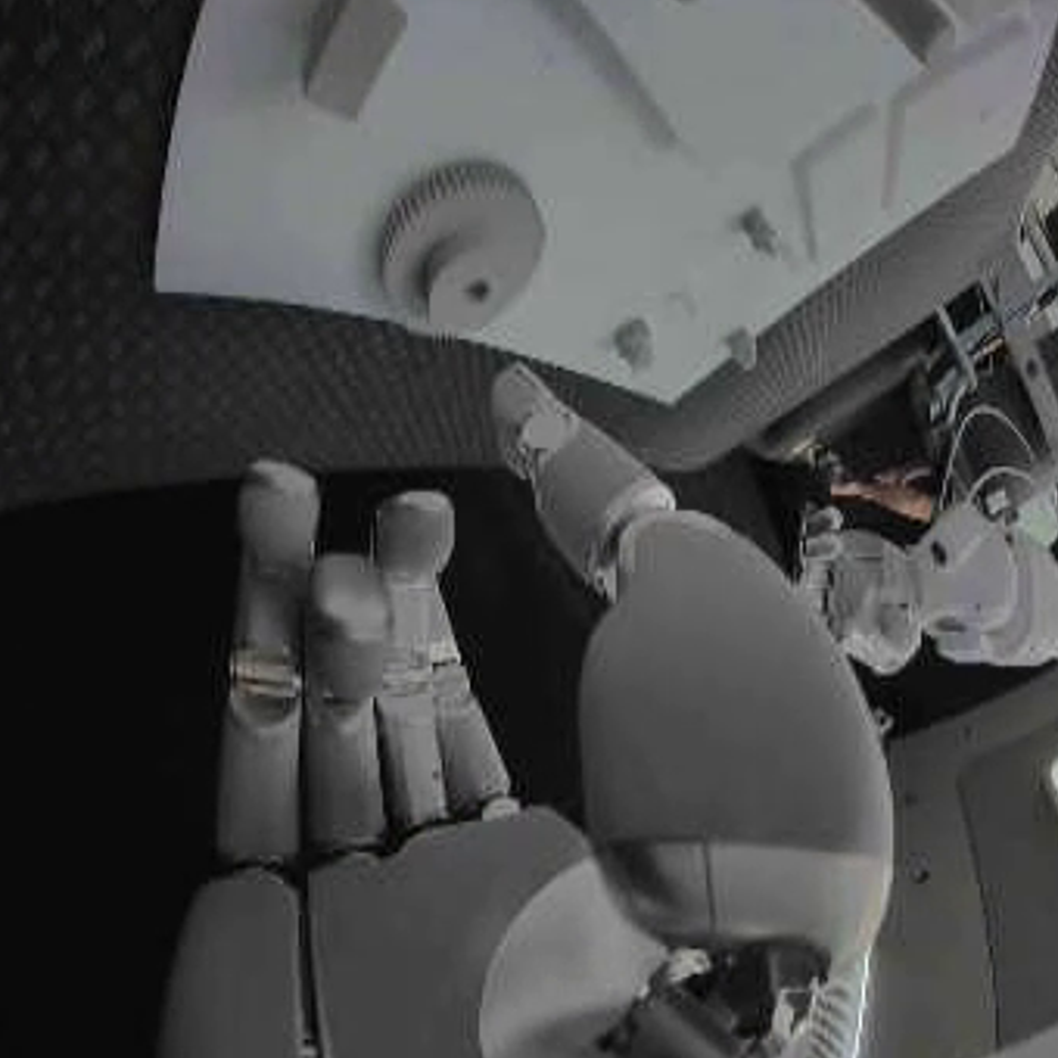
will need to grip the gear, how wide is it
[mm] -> 53 mm
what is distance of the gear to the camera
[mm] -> 115 mm
